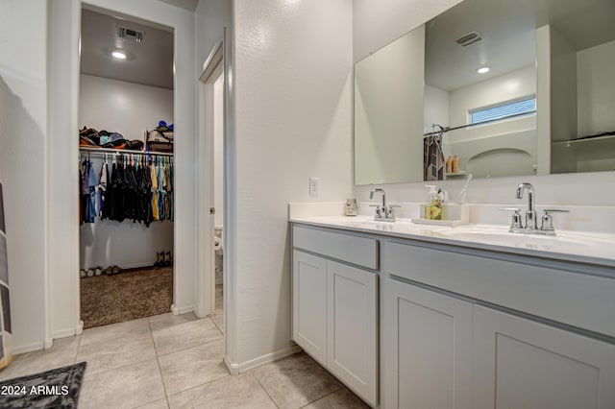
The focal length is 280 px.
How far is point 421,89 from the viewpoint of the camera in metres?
1.69

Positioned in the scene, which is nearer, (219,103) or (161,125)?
(219,103)

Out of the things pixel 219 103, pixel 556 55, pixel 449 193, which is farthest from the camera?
pixel 219 103

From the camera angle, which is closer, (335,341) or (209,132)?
(335,341)

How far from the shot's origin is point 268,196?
1.68m

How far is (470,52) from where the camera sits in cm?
146

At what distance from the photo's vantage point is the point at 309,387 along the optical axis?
57.7 inches

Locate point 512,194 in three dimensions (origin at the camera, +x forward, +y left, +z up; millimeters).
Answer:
(1277, -951, 47)

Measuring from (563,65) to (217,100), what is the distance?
3052 millimetres

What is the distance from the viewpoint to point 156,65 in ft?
11.8

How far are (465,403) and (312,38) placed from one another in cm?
206

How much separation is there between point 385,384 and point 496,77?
1.50 metres

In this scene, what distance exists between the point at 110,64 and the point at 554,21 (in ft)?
14.5

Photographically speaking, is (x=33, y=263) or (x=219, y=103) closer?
(x=33, y=263)

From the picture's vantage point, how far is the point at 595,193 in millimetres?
1061

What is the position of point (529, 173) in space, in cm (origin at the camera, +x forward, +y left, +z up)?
(122, -98, 14)

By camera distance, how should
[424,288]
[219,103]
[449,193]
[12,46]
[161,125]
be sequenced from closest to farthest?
[424,288]
[449,193]
[12,46]
[219,103]
[161,125]

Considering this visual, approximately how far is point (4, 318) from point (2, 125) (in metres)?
1.21

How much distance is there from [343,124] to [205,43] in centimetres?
132

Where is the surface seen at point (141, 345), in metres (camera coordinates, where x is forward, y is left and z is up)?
(1.91, 1.15, -0.98)

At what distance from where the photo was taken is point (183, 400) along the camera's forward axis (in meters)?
1.36

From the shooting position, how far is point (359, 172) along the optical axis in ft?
6.68

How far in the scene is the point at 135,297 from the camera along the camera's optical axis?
282cm
